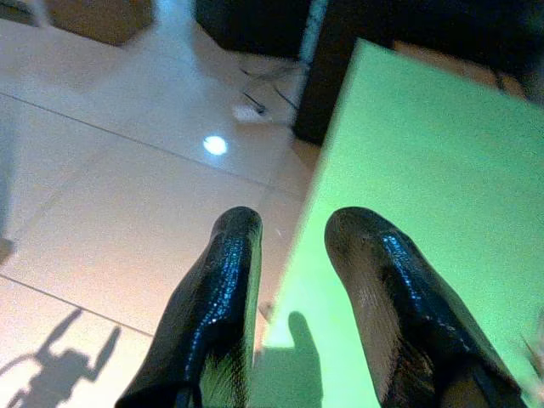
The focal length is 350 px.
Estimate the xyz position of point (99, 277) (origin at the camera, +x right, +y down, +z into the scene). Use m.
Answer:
(-0.394, 0.175, 0.782)

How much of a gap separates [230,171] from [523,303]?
832 mm

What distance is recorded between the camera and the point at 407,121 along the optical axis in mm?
416

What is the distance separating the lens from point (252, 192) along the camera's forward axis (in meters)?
0.986

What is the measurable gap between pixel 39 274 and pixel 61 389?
26.0 cm

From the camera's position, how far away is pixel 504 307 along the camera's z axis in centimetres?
27.5

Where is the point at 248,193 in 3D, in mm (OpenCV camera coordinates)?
(-68, -22, 982)

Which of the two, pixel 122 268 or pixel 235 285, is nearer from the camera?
pixel 235 285

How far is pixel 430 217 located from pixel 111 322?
0.681 meters

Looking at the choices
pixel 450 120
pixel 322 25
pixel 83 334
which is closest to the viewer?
pixel 450 120

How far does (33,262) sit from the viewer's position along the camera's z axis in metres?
0.780

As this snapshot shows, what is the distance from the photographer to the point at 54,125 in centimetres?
101.4

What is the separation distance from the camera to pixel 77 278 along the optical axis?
774 millimetres

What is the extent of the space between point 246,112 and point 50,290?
77.2cm

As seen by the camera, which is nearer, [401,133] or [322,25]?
[401,133]

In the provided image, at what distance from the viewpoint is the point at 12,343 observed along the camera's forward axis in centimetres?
67.3

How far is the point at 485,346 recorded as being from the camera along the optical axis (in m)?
0.062

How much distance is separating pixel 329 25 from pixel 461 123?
0.553 metres

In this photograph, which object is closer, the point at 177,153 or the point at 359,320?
the point at 359,320

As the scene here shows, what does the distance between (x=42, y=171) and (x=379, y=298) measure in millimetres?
1063

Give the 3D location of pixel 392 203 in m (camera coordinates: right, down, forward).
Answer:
(0.113, 0.002, 0.325)

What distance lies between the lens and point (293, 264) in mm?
266

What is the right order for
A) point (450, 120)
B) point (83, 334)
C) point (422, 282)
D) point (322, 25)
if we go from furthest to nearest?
point (322, 25), point (83, 334), point (450, 120), point (422, 282)
